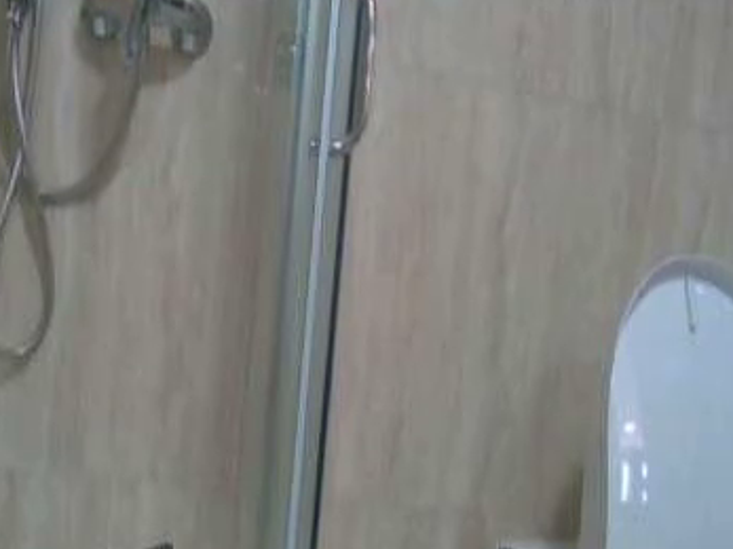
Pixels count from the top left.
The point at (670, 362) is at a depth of 108 cm.
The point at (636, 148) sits 134 cm from the camera.
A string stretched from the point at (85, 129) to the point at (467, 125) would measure 65 cm.
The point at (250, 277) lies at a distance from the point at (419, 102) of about 37 cm.
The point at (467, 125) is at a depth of 125 cm.
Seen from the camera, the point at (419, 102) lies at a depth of 123 cm.
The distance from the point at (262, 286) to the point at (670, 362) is 64 cm.
